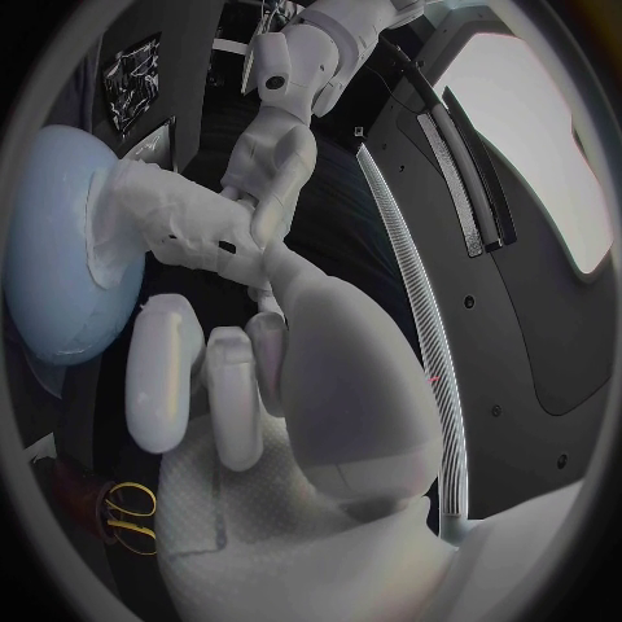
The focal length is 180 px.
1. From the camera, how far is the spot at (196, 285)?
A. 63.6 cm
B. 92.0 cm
A
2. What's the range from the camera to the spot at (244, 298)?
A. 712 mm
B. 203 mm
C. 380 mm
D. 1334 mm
A
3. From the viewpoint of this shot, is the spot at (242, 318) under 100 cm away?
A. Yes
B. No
A
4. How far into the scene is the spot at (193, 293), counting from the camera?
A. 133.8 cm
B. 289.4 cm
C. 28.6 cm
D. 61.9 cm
D
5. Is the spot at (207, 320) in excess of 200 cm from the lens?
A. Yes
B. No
B
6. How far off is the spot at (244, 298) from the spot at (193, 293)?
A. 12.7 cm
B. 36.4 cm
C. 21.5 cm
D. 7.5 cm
C
